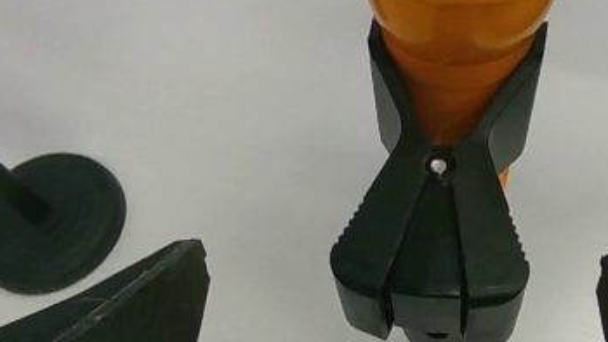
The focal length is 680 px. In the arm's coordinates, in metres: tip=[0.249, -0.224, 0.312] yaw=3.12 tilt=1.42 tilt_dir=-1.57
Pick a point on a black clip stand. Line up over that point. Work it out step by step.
Black clip stand: pixel (428, 261)
Where the gripper would land: (396, 263)
Gap right in the picture ≈ 0.007 m
Gap up in the picture ≈ -0.006 m
Picture right, in the arm's axes = (cos(yaw), sin(yaw)) = (cos(3.12), sin(3.12)) = (-1.000, 0.022)
Picture up, in the arm's axes = (-sin(yaw), cos(yaw)) = (-0.022, -1.000)
Move = gap right * picture right + gap up * picture up = 0.007 * (-1.000, 0.022) + (-0.006) * (-0.022, -1.000) = (-0.007, 0.006) m
Goal = tip + move = (0.249, -0.224) + (-0.007, 0.006) = (0.242, -0.218) m
Distance to move = sqrt((-0.007)^2 + 0.006^2) = 0.009 m
Lined up before the move (within 0.02 m)? 0.009 < 0.02, so yes
